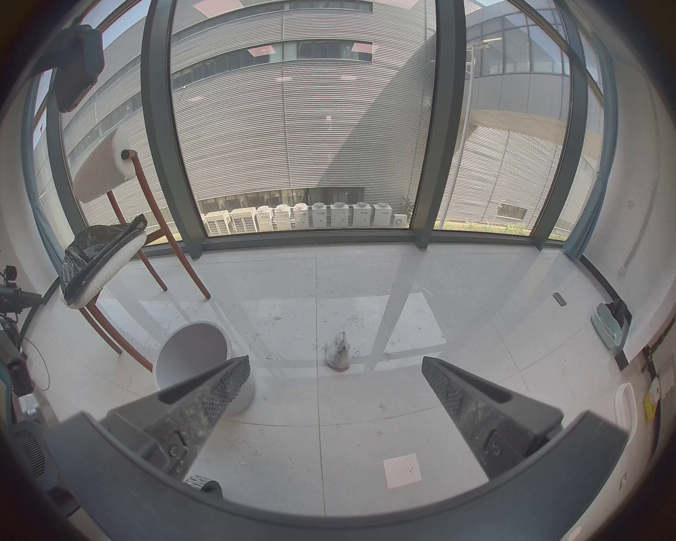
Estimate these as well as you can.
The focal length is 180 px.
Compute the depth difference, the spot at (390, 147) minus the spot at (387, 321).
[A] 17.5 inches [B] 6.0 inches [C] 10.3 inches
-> [B] 6.0 inches
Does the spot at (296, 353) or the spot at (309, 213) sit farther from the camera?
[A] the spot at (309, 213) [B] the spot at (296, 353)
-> [A] the spot at (309, 213)
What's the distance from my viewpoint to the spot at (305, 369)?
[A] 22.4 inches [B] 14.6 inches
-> [A] 22.4 inches
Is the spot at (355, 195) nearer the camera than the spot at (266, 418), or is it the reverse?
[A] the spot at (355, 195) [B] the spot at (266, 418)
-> [B] the spot at (266, 418)
